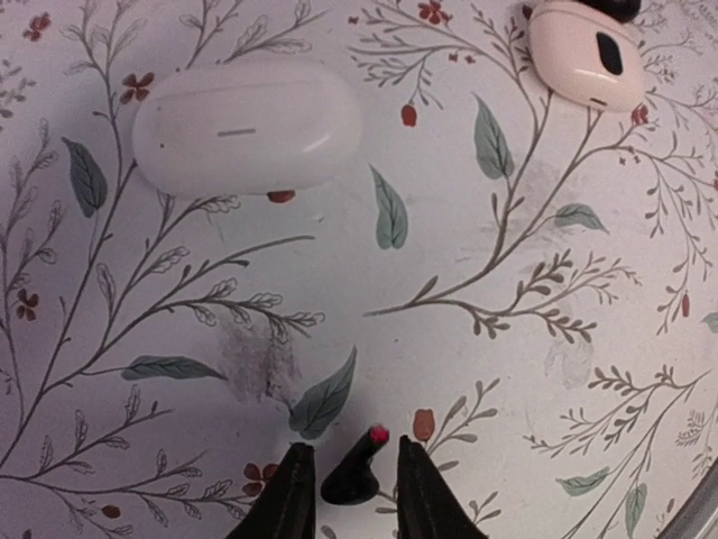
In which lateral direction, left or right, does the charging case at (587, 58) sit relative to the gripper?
right

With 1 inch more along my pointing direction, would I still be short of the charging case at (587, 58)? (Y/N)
Y

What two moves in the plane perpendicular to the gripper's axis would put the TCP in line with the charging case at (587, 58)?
right: 83 mm, up: 108 mm

